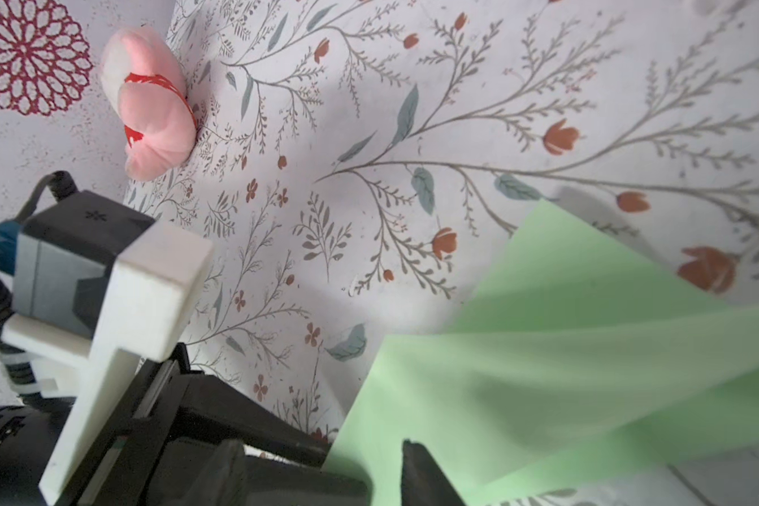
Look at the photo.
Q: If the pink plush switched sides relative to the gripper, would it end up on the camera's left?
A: no
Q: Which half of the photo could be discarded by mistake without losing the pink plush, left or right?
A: right
